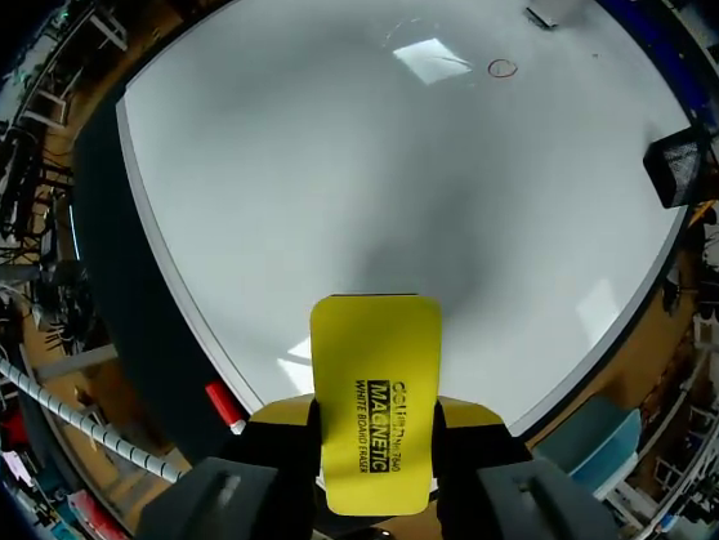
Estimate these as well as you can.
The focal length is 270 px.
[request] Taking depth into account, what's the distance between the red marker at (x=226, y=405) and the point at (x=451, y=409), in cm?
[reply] 18.0 cm
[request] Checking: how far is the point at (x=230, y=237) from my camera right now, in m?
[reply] 0.184 m
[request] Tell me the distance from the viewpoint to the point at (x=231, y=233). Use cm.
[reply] 18.4 cm
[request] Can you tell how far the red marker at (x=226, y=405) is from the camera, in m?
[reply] 0.180 m
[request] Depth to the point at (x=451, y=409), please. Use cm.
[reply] 8.6 cm
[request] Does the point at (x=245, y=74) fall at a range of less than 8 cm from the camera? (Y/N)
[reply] N
